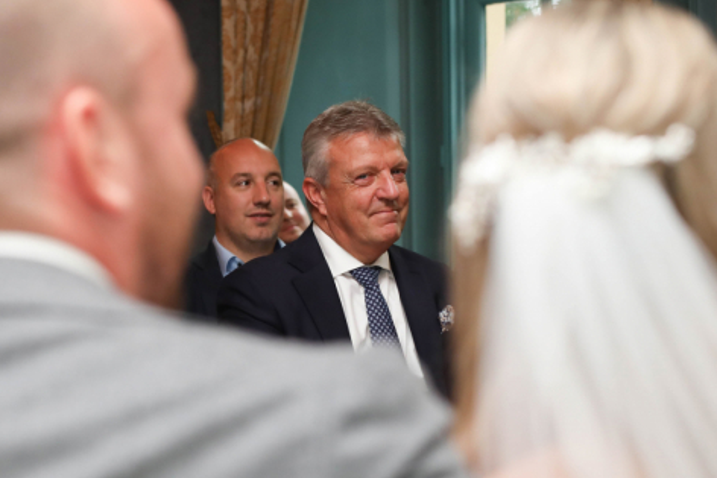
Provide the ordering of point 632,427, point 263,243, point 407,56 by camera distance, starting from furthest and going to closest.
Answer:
1. point 407,56
2. point 263,243
3. point 632,427

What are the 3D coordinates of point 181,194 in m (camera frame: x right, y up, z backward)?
(-0.15, 0.04, -0.82)

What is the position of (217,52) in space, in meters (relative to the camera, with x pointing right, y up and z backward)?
(-0.92, 1.22, -6.13)

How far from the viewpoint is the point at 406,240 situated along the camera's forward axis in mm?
6019

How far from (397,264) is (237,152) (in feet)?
5.95

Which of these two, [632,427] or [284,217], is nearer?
[632,427]

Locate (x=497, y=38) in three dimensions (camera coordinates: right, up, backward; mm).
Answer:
(886, 1281, -6078)

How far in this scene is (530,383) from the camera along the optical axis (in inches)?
36.5

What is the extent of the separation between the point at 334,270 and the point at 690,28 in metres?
2.50

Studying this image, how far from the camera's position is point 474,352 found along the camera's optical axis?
40.4 inches

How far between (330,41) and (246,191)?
5.25 ft

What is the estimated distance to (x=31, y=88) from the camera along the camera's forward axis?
0.74 m

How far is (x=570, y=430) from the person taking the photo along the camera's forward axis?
2.94 feet

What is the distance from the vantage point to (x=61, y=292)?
685 millimetres

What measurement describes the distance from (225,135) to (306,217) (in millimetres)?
803

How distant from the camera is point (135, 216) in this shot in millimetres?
782

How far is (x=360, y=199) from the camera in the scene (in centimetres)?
355

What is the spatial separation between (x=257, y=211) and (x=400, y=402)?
428 centimetres

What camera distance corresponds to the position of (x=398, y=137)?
148 inches

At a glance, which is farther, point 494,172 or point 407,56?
point 407,56

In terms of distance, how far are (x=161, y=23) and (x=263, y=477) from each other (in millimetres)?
420

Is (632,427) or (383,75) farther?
(383,75)

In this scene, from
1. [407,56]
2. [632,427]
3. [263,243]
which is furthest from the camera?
[407,56]
